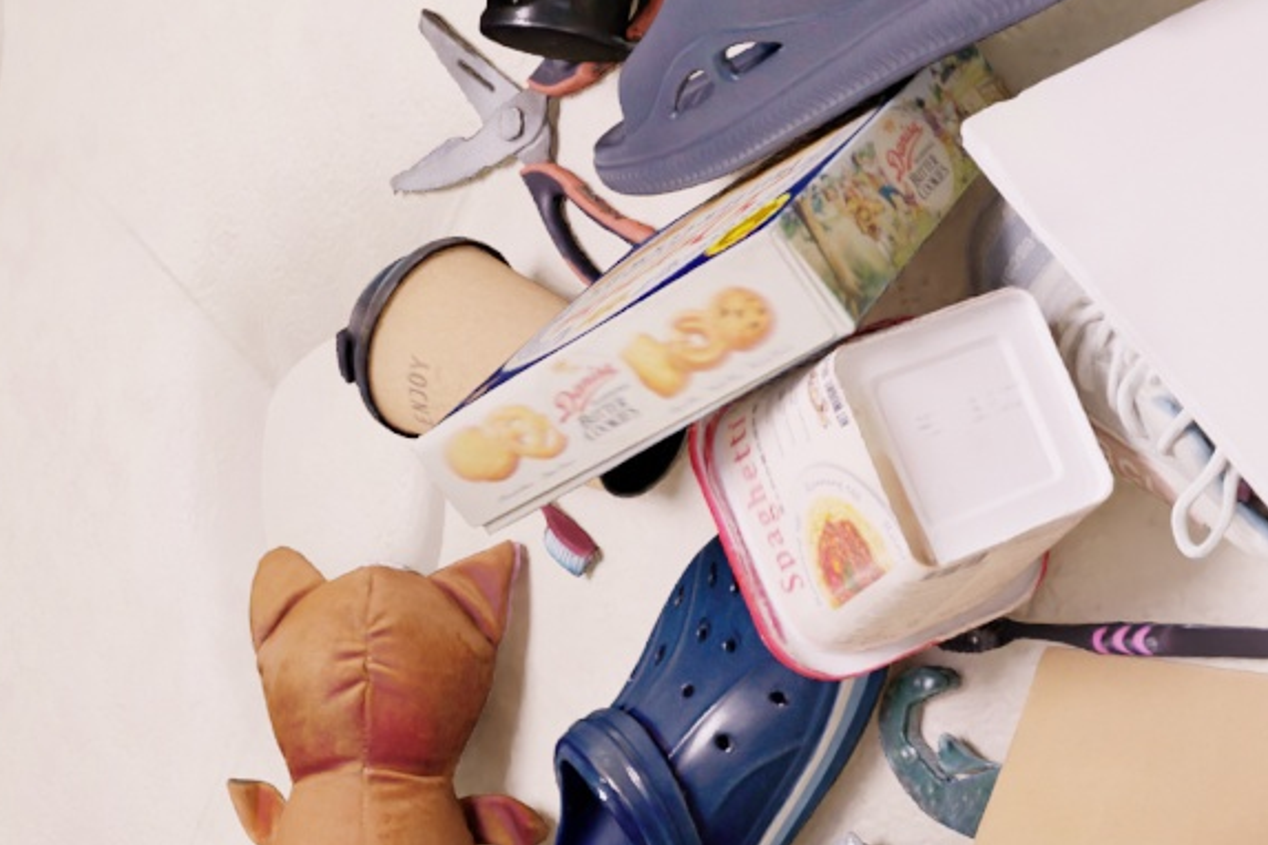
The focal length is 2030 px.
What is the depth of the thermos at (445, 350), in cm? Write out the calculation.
Edges: (367, 285), (649, 490)
True size parallel to the image plane ≈ 14.9 cm
Size in the image = √((649 − 367)² + (490 − 285)²) = 349 px
Distance from the camera = focal length × true size / size in the image = 2030 × 14.9 / 349 = 86.7 cm
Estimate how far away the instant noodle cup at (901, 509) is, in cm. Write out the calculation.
Edges: (728, 562), (1083, 410)
True size parallel to the image plane ≈ 13.1 cm
Size in the image = √((1083 − 728)² + (562 − 410)²) = 386 px
Distance from the camera = focal length × true size / size in the image = 2030 × 13.1 / 386 = 68.9 cm
